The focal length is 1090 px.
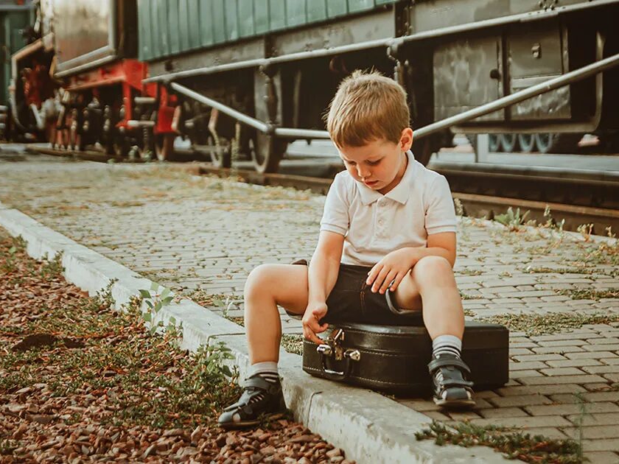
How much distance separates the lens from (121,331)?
16.0 feet

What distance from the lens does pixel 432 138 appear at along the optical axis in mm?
11605

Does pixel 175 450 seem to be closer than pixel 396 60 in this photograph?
Yes

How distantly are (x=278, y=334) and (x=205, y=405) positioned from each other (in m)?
0.36

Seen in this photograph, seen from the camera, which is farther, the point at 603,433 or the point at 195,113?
the point at 195,113

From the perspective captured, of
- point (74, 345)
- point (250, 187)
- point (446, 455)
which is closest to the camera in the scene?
point (446, 455)

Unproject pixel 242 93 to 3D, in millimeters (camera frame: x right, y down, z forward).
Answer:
(-923, -1921, 15029)

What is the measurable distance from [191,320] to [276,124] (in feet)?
30.5

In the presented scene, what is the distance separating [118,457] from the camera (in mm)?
3266

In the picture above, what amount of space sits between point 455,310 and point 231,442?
2.59ft

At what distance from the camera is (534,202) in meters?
9.29

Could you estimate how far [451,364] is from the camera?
319 centimetres

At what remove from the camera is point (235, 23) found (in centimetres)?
1393

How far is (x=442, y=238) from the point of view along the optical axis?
3491 millimetres

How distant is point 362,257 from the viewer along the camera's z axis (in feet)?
11.8

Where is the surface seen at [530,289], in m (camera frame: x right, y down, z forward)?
(1.10, 0.29, 5.41)

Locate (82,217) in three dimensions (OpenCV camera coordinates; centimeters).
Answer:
(-201, -13, 962)

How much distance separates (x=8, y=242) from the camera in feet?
27.6

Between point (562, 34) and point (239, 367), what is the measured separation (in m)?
5.22

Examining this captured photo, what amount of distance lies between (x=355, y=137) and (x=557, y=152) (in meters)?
17.8

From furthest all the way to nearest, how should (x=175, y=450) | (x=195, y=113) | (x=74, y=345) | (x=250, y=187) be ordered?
(x=195, y=113), (x=250, y=187), (x=74, y=345), (x=175, y=450)

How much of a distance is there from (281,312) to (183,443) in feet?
5.75

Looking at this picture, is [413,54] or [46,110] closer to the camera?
[413,54]
